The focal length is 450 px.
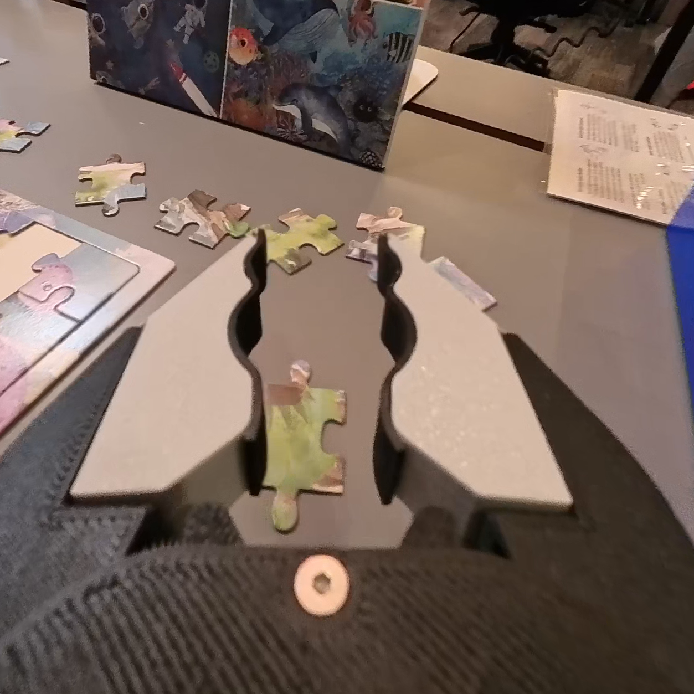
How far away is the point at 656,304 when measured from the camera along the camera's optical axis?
0.909ft

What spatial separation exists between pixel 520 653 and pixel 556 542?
0.017 m

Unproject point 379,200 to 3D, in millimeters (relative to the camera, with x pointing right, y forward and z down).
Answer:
(23, 312, -109)

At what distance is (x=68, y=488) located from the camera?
65mm

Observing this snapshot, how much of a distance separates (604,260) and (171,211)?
289 millimetres

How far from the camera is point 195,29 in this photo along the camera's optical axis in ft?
1.060

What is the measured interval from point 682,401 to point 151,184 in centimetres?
34.5

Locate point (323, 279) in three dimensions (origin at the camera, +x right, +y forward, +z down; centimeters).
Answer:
(-1.5, 26.3, -4.3)

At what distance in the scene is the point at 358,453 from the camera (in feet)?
0.670

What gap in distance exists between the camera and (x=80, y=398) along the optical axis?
77 mm

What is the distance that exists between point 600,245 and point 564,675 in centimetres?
31.4

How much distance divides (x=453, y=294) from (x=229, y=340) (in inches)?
2.04

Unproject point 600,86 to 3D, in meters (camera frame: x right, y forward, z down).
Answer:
(1.331, 2.228, -1.389)

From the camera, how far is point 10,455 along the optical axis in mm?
68

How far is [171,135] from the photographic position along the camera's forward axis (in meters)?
0.340

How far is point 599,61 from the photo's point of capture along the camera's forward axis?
2.455 meters

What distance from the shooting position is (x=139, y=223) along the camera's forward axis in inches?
10.85
